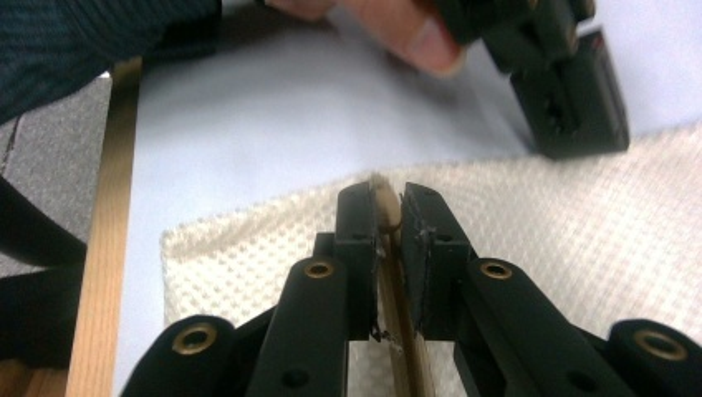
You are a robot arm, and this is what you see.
Estimate how far from the lens point (182, 219) is.
(a) 27 cm
(b) 13 cm
b

Estimate how far from the lens the tan zipper strip @ (406, 348) is.
(a) 8 cm
(b) 3 cm
(c) 5 cm
(d) 15 cm
a

Estimate how far from the lens point (528, 220) is.
(a) 13 cm
(b) 7 cm
(c) 4 cm
a

Estimate how far from the lens point (603, 186) is.
(a) 27 cm
(b) 6 cm
(c) 13 cm
c

Estimate how far from the lens point (580, 75) is.
(a) 6 cm
(b) 10 cm
(c) 17 cm
(d) 4 cm
b

